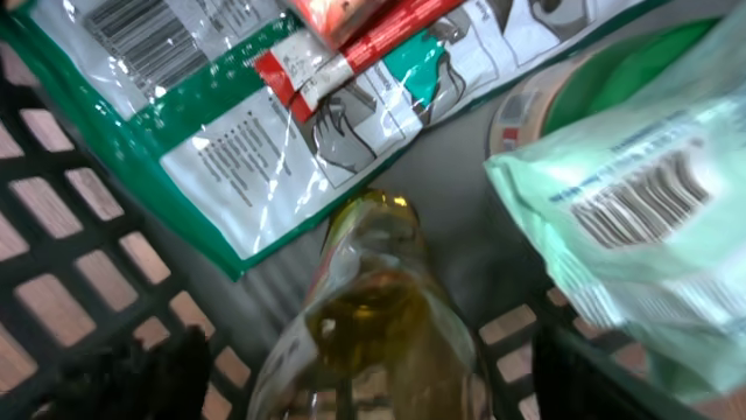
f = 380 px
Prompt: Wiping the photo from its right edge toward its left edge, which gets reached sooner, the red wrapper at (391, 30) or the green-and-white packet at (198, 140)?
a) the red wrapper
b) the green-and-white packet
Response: a

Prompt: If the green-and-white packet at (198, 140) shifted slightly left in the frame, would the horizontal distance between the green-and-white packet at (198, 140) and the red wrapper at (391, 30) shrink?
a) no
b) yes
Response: a

